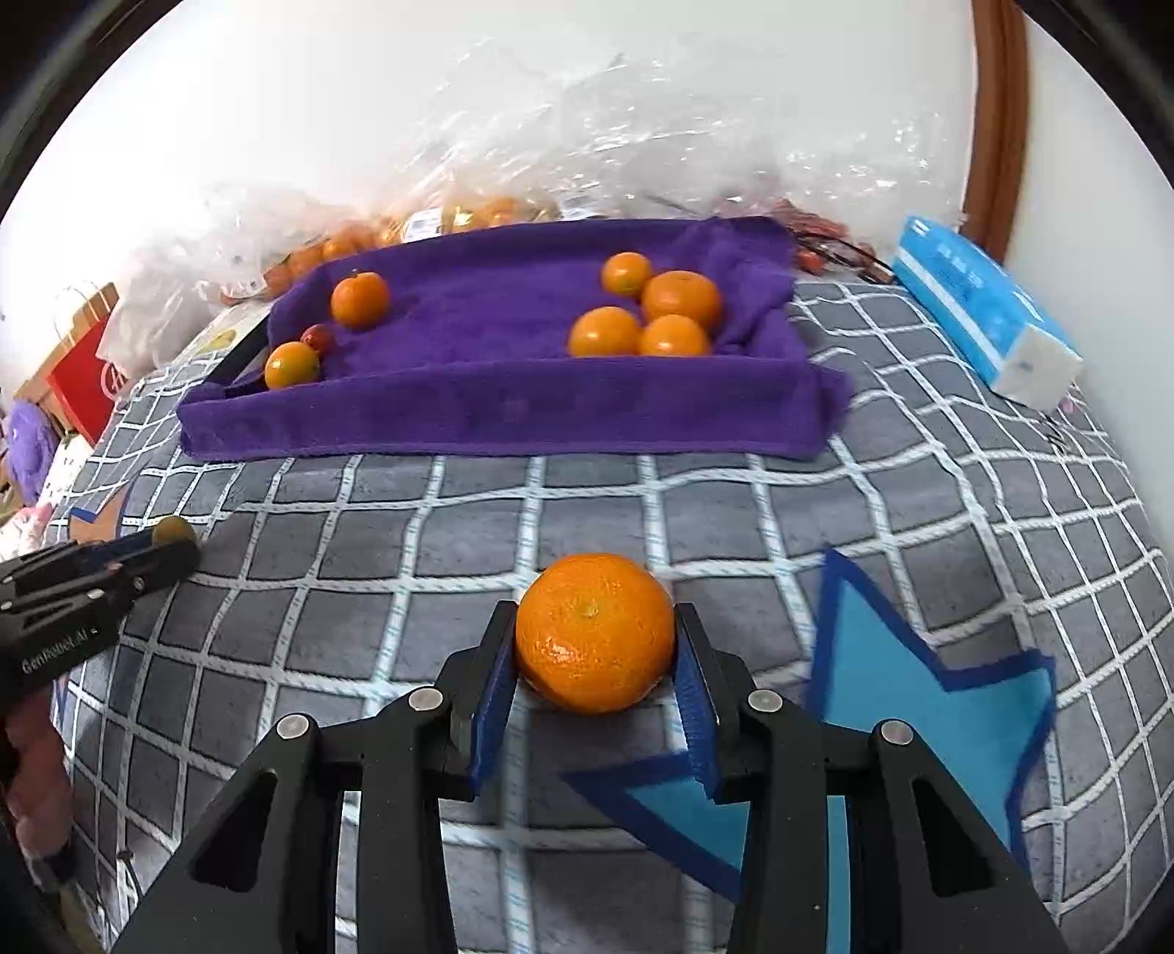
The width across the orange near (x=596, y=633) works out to 0.038 meters.
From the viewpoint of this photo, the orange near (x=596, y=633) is 0.097 meters away.
